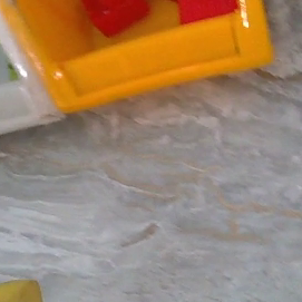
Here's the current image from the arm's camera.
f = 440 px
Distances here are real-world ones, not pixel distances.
Measured point to point, the point at column 199, row 99 and the point at column 24, row 42 are 0.098 metres apart.
From the viewpoint of this photo, the point at column 24, row 42 is 0.220 metres away.
The camera is separated from the point at column 51, row 256 by 0.266 metres.
The point at column 132, row 206 sits 0.252 metres from the camera.
The estimated depth of the point at column 258, row 49 from the camera is 0.202 metres.
From where the picture was taken, the point at column 199, row 99 is about 0.248 metres away.
The point at column 216, row 135 has a depth from the camera of 0.240 metres.
The real-world distance between the point at column 132, row 206 and the point at column 258, row 49 is approximately 0.113 metres.
